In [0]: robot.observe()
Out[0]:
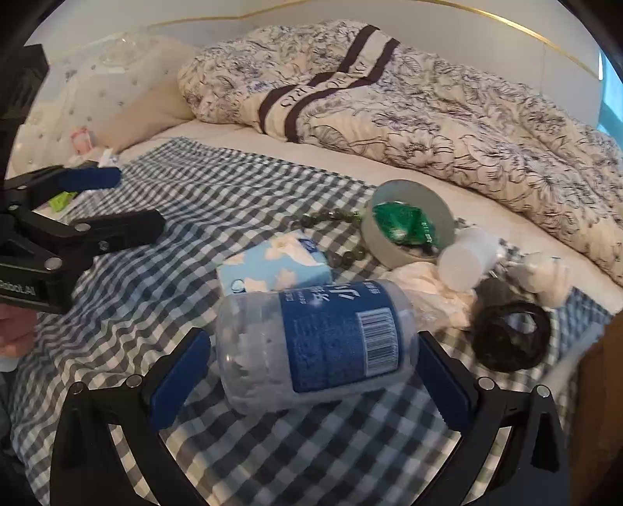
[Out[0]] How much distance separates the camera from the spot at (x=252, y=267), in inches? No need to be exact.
~7 inches
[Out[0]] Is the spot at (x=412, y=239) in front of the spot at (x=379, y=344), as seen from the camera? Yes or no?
no
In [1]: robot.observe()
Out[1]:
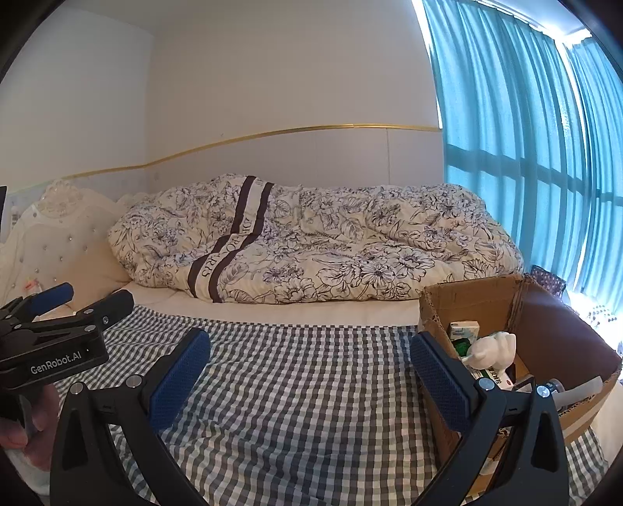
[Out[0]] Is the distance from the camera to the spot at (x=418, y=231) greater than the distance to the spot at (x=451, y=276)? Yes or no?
yes
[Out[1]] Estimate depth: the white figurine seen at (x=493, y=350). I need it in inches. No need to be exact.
~8 inches
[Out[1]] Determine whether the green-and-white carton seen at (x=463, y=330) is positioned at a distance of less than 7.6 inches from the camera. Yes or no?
no
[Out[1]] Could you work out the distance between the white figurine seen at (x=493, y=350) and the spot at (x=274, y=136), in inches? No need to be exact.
~56 inches
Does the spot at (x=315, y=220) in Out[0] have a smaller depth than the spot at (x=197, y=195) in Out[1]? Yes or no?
yes
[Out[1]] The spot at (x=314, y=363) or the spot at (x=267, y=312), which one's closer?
the spot at (x=314, y=363)
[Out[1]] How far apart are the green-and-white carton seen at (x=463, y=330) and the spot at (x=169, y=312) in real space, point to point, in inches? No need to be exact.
~29 inches
